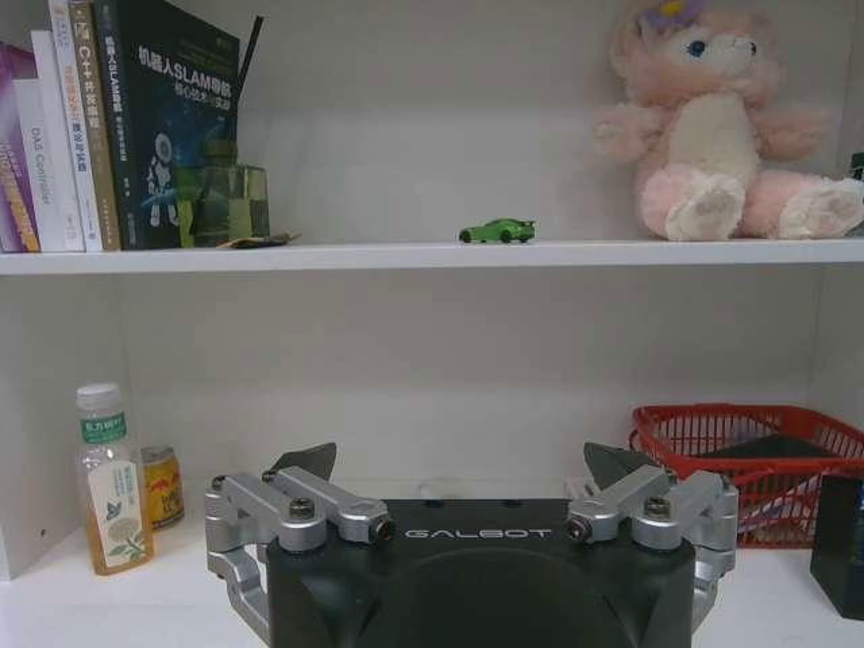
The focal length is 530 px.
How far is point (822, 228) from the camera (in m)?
0.490
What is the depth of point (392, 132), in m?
0.680
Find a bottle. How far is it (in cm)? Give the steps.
Pixel: (110, 465)
Opposite edges: (95, 385), (125, 570)
Span in pixels = √((125 − 95)² + (570 − 385)²) = 187 px
True span ≈ 20.6 cm
Depth = focal length × true span / span in pixels = 530 × 20.6 / 187 = 58.4 cm
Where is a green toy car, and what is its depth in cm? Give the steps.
Pixel: (505, 230)
Opposite edges: (461, 231), (535, 231)
Span in pixels = 535 − 461 = 74 px
True span ≈ 7.9 cm
Depth = focal length × true span / span in pixels = 530 × 7.9 / 74 = 56.6 cm
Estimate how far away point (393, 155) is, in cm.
68.6
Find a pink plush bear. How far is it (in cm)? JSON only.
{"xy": [699, 70], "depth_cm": 55.3}
